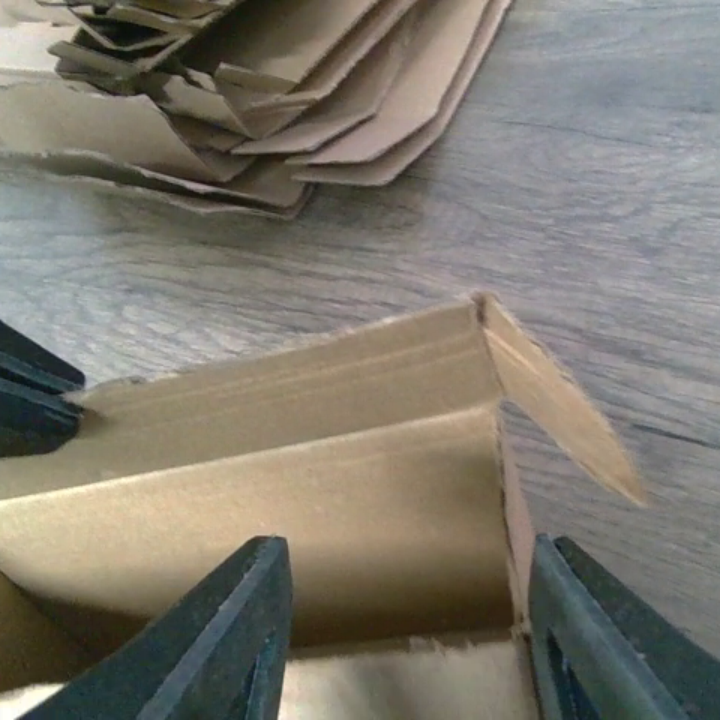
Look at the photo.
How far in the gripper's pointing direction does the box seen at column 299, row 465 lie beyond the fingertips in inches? 2.0 in
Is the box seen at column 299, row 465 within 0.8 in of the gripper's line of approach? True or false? false
